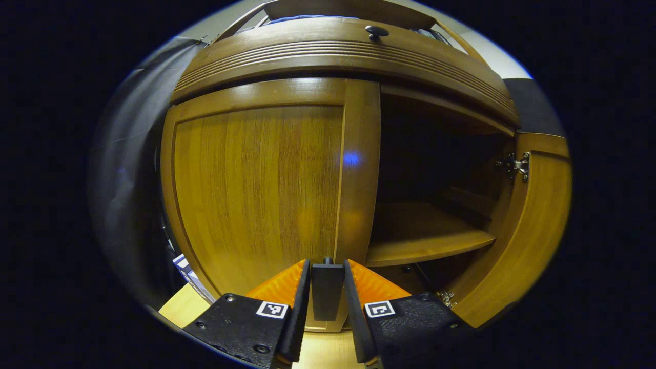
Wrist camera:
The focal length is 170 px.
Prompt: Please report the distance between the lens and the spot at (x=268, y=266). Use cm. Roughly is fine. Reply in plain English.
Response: The distance from the camera to the spot at (x=268, y=266) is 17 cm.

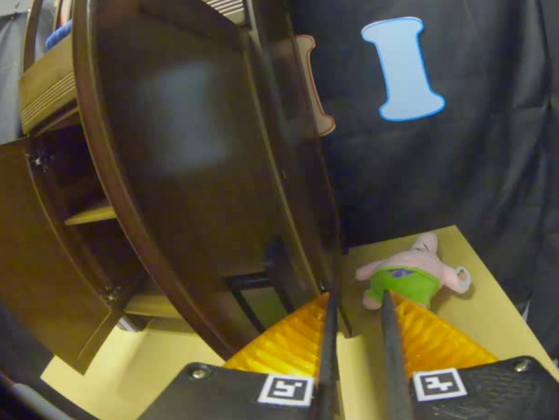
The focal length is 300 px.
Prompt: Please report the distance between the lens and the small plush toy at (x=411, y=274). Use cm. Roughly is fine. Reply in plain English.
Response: The distance from the camera to the small plush toy at (x=411, y=274) is 47 cm.

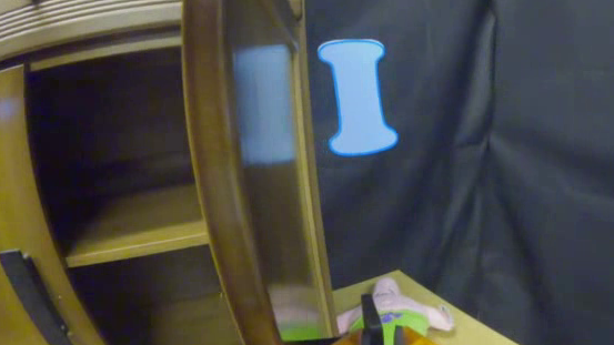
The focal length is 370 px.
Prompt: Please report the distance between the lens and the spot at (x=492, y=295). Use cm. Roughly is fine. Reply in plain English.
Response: The distance from the camera to the spot at (x=492, y=295) is 99 cm.

